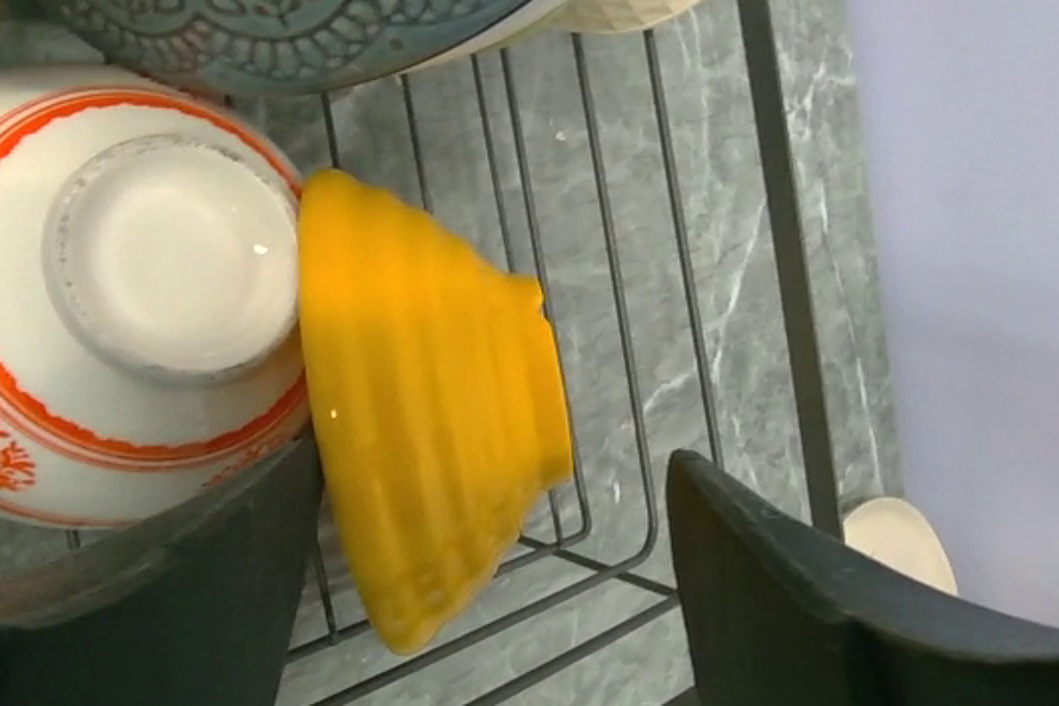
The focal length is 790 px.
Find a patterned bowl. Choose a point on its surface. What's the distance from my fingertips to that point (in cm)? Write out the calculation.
Where the fingertips would meet: at (491, 464), depth: about 14.9 cm
Patterned bowl: at (92, 265), depth: about 14.2 cm
Ahead = object depth - fingertip depth = 14.2 - 14.9 = -0.7 cm
Right of the fingertips: about -7.3 cm
Down from the fingertips: about -3.7 cm
Distance = sqrt(ahead^2 + right^2 + down^2) = sqrt((-0.7)^2 + (-7.3)^2 + (-3.7)^2) = 8.2 cm
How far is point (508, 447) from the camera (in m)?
0.18
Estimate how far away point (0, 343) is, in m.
0.14
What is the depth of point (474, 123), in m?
0.30
